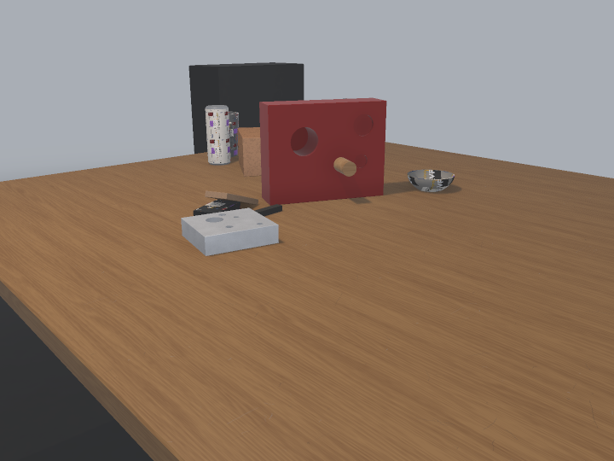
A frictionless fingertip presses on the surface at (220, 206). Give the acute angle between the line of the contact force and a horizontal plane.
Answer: 89 degrees
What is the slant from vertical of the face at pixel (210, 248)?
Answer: 1 degree
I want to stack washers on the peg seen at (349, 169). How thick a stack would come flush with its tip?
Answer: 4.4 cm
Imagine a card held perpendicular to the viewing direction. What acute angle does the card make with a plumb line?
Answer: 18 degrees
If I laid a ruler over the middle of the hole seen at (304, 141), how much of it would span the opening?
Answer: 5.1 cm
